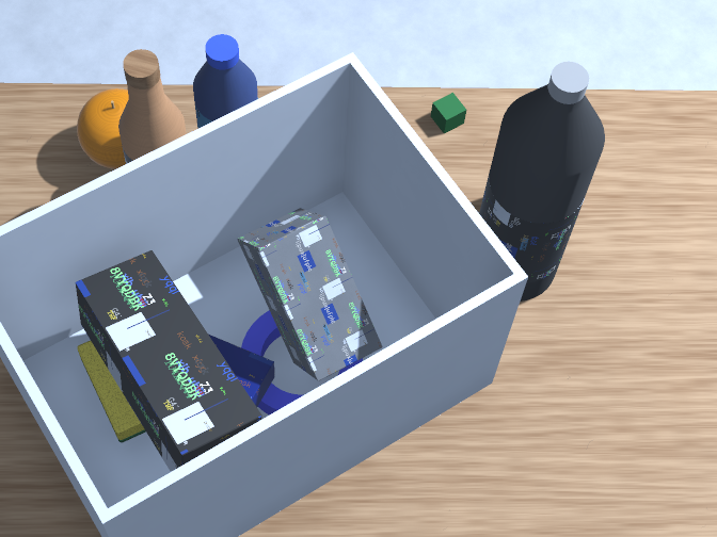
(1) Can you tell how far the block at (x=448, y=113) is from the camera? No need to be exact.
Solution: 1343 millimeters.
(2) How far does the box at (x=163, y=359) lie from the point of view of this shot? No need to be exact.
Solution: 1089 millimeters.
(3) What depth would a depth sensor at the camera report for the bottle at (x=543, y=173)? No need to be exact.
Solution: 1067 millimeters.
(4) For this image, is the surface at (x=176, y=258) less than 2600 millimeters away from the camera?
Solution: Yes.
(5) What's the distance to the surface at (x=76, y=389) from the camera position? No need to be exact.
Solution: 1208 millimeters.
(6) Is the surface at (x=301, y=288) more distant from the camera than 500 millimeters?
Solution: Yes.
